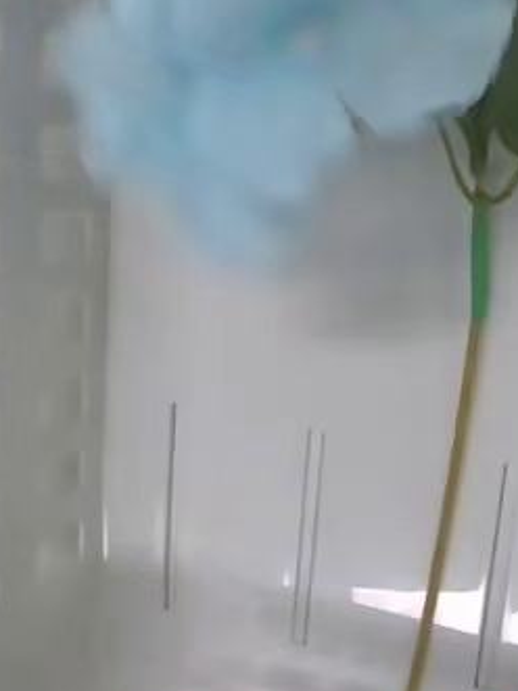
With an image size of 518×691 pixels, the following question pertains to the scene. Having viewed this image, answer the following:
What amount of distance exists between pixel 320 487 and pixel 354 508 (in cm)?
1.2

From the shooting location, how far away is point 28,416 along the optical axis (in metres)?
0.253

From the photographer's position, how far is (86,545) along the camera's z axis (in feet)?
0.947

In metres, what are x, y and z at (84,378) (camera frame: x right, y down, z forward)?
(-0.056, 0.011, 0.273)

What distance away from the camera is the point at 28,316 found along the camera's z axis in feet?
0.805

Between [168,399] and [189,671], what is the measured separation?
3.85 inches

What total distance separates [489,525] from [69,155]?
16.7 centimetres

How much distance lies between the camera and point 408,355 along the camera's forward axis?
0.789 feet

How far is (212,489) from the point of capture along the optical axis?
275 millimetres

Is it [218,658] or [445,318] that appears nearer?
[445,318]

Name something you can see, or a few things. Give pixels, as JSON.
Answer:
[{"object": "fluffy sky-blue hydrangea stem", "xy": [324, 3]}]

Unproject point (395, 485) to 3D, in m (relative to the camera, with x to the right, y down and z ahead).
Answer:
(0.042, 0.043, 0.250)

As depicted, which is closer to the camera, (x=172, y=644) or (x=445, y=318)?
(x=445, y=318)

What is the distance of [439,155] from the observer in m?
0.225

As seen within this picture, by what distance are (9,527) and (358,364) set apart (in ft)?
0.377

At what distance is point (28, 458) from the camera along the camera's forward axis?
0.840 ft

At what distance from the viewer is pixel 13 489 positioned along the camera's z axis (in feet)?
0.830

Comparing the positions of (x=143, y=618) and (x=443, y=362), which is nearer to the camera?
(x=443, y=362)
